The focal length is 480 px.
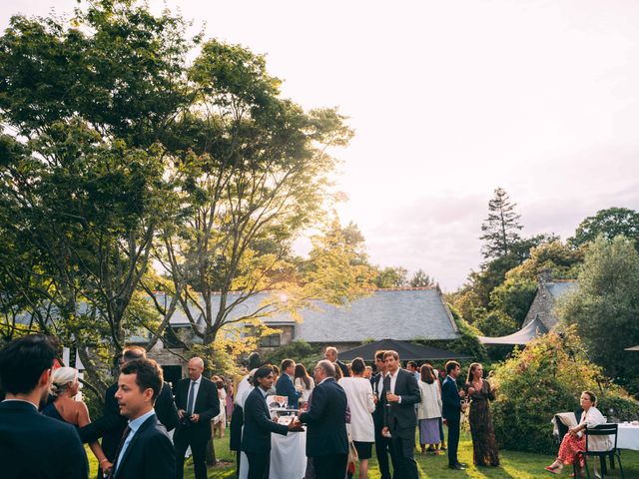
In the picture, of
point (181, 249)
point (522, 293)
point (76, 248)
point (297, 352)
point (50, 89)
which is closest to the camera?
point (50, 89)

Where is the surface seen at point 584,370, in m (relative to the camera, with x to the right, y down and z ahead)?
(7.41, 3.67, 13.48)

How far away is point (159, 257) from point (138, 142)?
12.6 feet

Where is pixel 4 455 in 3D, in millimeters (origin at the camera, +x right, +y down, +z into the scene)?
(-1586, 1088, 2426)

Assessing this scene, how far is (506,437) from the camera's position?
12602 mm

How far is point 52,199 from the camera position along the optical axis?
31.2 feet

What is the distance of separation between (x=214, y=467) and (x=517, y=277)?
48.2 metres

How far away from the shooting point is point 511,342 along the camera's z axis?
2941 cm

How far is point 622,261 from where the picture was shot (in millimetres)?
31406

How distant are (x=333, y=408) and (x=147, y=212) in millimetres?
5222

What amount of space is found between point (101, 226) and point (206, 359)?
190 inches

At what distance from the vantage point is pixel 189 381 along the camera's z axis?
8.50m

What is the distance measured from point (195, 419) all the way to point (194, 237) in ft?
19.5

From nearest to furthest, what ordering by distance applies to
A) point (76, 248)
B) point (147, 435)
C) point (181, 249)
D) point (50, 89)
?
point (147, 435) → point (50, 89) → point (76, 248) → point (181, 249)

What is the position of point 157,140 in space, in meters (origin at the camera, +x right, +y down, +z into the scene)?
(-3.77, -2.31, 11.21)

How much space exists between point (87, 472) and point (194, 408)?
594 cm

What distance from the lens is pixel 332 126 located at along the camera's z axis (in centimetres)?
1332

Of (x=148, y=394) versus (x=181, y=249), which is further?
(x=181, y=249)

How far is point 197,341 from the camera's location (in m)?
30.0

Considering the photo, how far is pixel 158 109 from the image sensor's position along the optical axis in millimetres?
10914

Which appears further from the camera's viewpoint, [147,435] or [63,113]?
[63,113]

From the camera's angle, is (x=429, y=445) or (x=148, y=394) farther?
(x=429, y=445)

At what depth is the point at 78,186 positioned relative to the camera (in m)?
8.99
